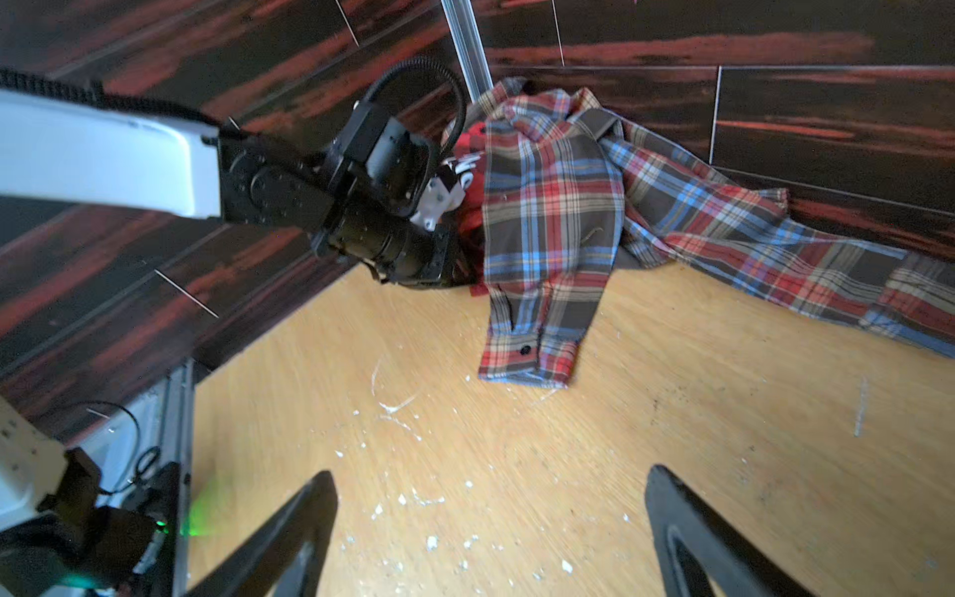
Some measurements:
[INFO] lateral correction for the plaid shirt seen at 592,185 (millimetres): right: 138
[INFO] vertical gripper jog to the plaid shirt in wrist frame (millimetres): up: 15
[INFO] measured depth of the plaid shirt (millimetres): 402
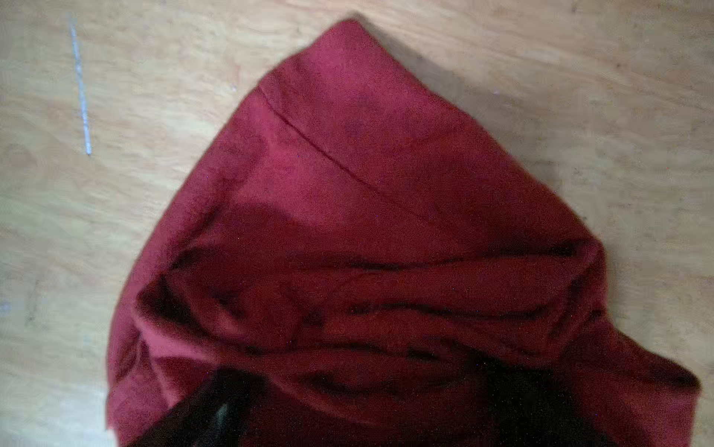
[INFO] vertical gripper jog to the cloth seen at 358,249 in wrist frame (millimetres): up: 31
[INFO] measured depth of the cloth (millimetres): 103
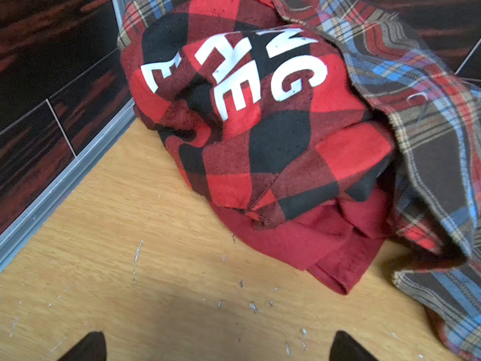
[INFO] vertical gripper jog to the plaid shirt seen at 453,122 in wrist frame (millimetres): up: 67
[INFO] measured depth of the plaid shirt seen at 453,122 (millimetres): 153
